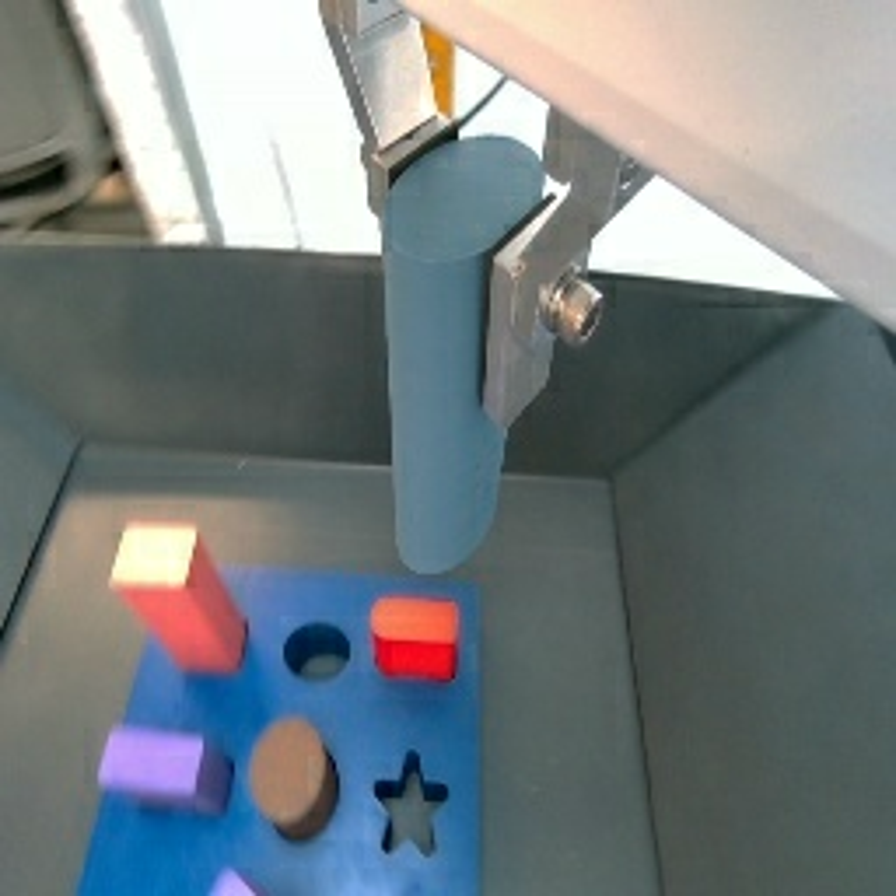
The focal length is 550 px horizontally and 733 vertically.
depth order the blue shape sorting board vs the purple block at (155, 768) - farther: blue shape sorting board
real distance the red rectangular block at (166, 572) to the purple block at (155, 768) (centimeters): 8.0
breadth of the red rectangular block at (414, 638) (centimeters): 5.0
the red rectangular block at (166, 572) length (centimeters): 10.0
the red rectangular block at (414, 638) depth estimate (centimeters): 32.4
